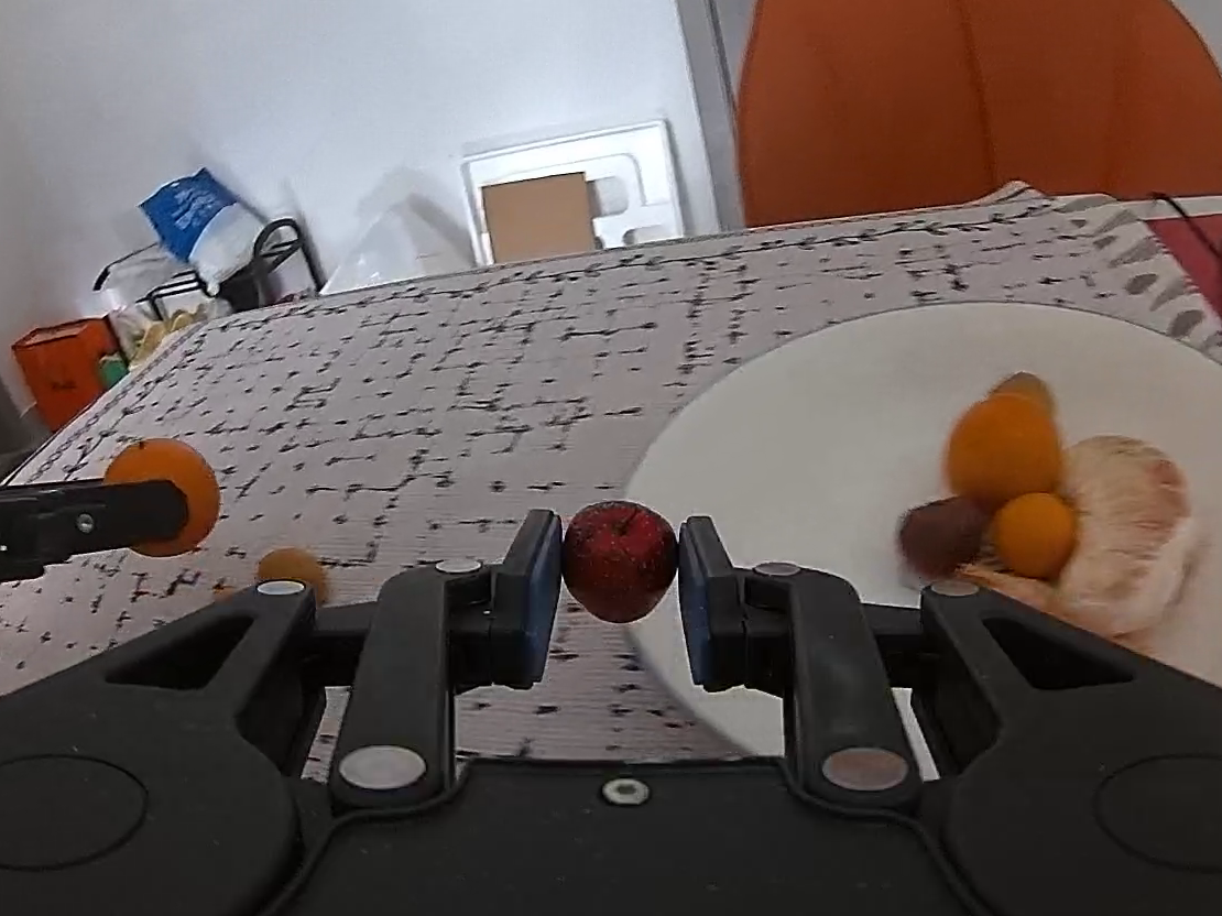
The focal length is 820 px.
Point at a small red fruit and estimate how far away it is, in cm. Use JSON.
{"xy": [617, 554], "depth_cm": 12.3}
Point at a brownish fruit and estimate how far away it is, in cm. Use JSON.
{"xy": [941, 534], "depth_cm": 21.4}
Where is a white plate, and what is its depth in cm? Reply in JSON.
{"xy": [807, 455], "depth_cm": 27.1}
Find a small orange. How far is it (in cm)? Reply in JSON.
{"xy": [1033, 534], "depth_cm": 20.1}
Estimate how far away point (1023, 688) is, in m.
0.064
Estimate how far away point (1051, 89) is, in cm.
65.9
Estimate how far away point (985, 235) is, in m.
0.421
